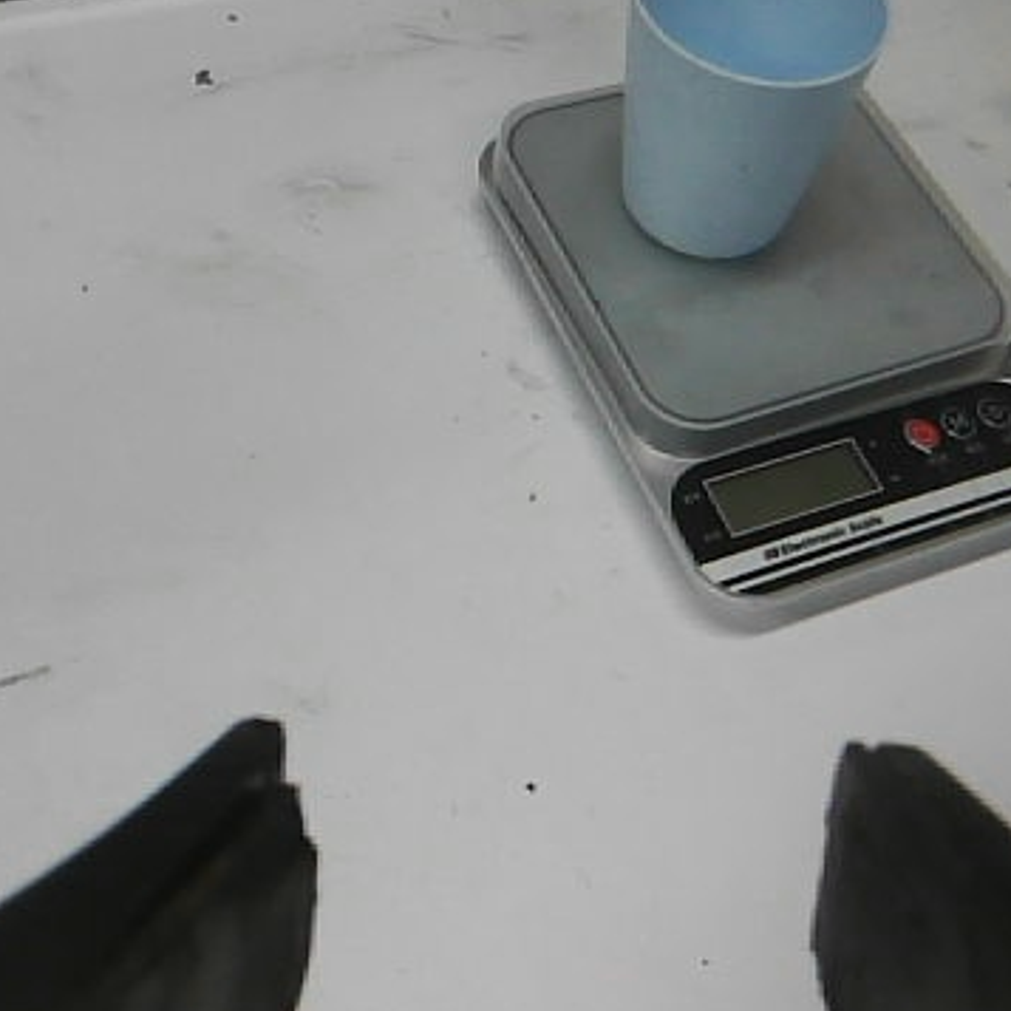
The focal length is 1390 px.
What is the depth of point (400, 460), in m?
0.44
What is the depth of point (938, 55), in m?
0.59
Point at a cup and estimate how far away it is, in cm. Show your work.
Location: (754, 26)
Edges: (626, 66), (849, 104)
Apparent size = sqrt((849 - 626)^2 + (104 - 66)^2) = 226 px
Real size: about 6.5 cm
Distance = focal length * real size / apparent size = 1390 * 6.5 / 226 = 40.0 cm
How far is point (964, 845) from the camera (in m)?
0.10
